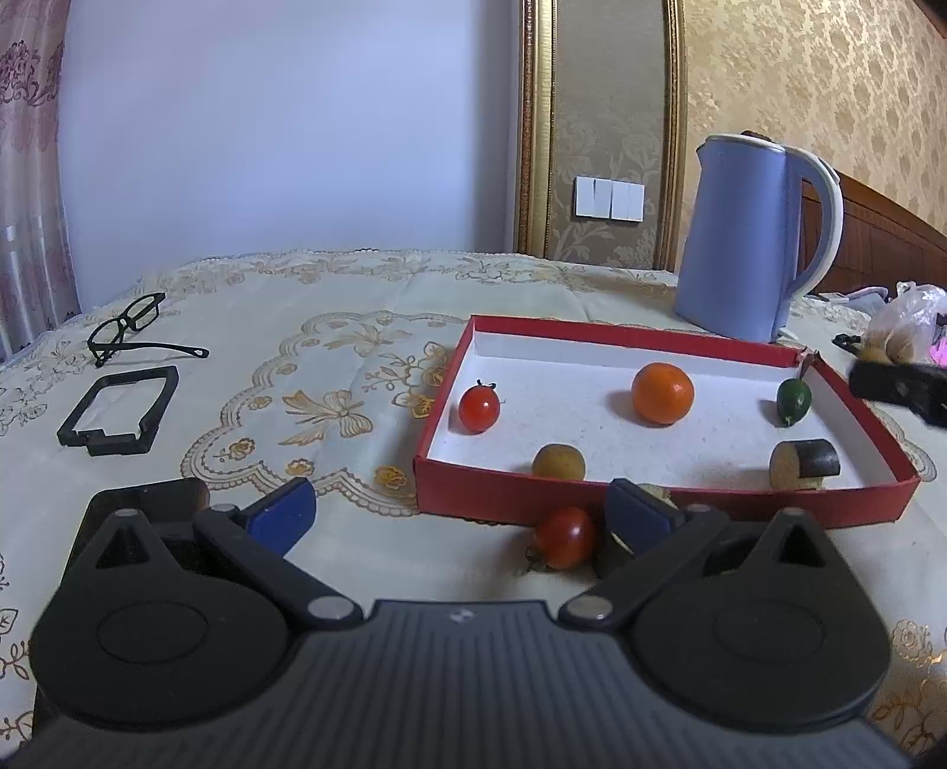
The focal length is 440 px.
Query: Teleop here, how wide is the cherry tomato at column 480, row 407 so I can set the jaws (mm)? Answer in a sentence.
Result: Edge to edge, the cherry tomato at column 480, row 407 spans 28 mm.
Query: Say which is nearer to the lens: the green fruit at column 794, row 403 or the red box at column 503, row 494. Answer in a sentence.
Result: Checking the green fruit at column 794, row 403 against the red box at column 503, row 494, the one with less depth is the red box.
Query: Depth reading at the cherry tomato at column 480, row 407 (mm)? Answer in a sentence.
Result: The estimated depth of the cherry tomato at column 480, row 407 from the camera is 258 mm.
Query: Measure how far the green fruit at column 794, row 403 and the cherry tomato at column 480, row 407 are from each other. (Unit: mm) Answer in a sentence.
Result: The segment joining the green fruit at column 794, row 403 and the cherry tomato at column 480, row 407 has a length of 239 mm.
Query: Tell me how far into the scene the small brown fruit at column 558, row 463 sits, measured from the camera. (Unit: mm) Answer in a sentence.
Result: The small brown fruit at column 558, row 463 is at a depth of 208 mm.
